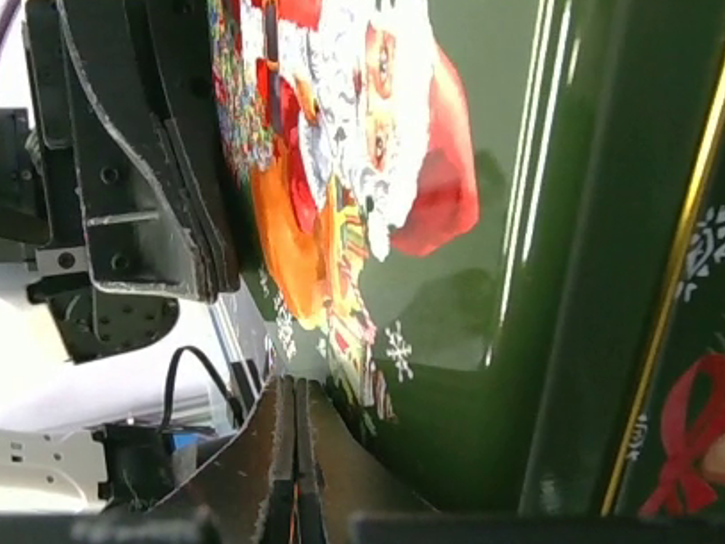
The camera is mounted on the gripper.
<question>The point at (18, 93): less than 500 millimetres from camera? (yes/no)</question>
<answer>no</answer>
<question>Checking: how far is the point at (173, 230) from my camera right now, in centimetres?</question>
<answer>19.2 centimetres</answer>
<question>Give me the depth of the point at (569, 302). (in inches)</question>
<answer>3.1 inches</answer>
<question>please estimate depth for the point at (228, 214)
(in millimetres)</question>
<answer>200 millimetres</answer>
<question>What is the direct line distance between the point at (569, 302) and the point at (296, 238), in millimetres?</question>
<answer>76 millimetres</answer>
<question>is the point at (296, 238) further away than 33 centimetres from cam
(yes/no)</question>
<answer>no</answer>
